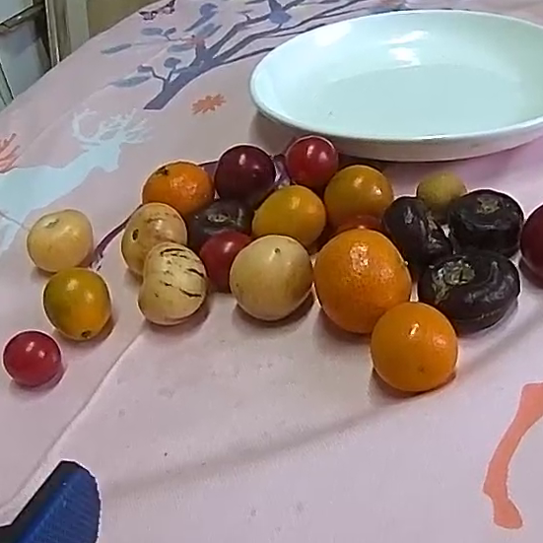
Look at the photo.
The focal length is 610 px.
### If the fingers spread to 2 cm, is the small orange mandarin too wide for them?
yep

### The small orange mandarin is the goal: which vertical direction on screen gets the wide white ceramic plate @ (423, 84) there?
down

### When the wide white ceramic plate @ (423, 84) is moved over to the small orange mandarin, does it end up farther from the camera or closer to it?
closer

